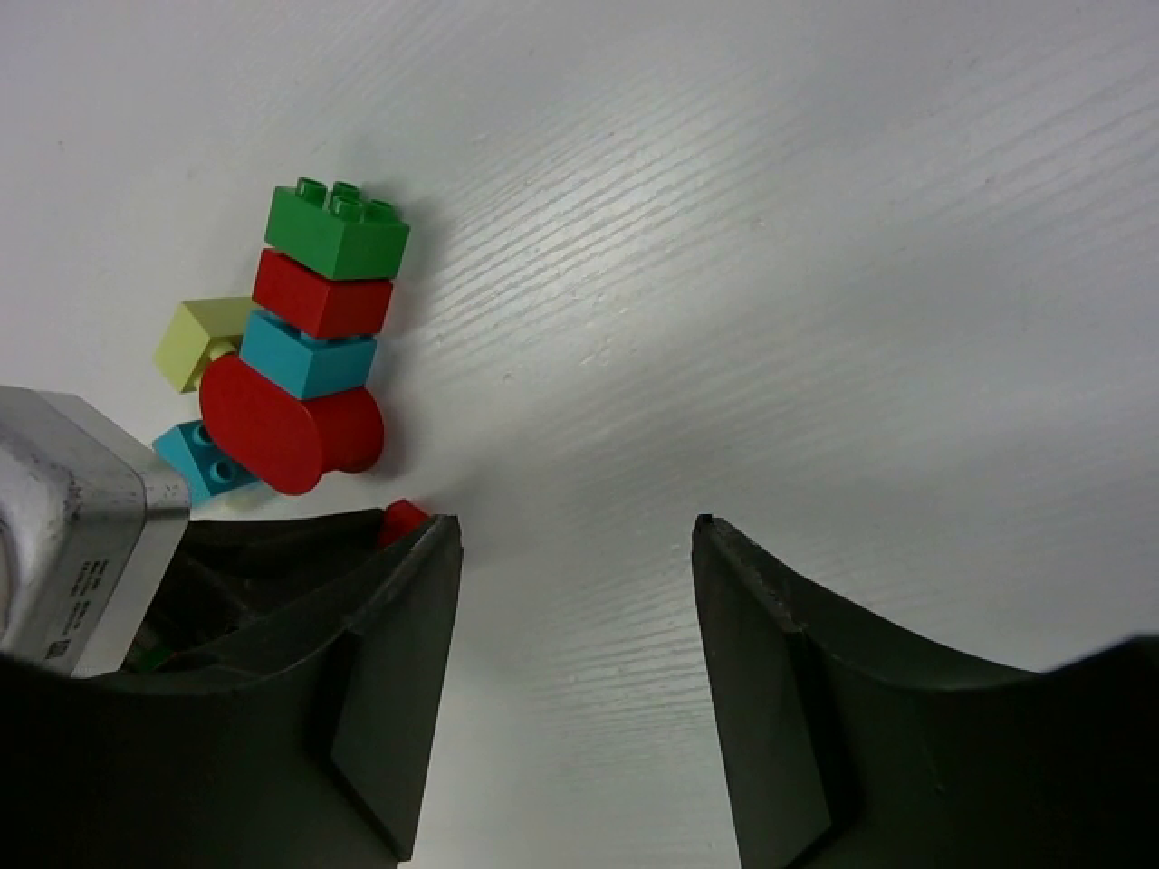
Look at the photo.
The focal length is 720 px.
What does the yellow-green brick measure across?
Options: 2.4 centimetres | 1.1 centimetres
2.4 centimetres
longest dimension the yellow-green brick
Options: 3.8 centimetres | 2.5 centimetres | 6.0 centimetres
3.8 centimetres
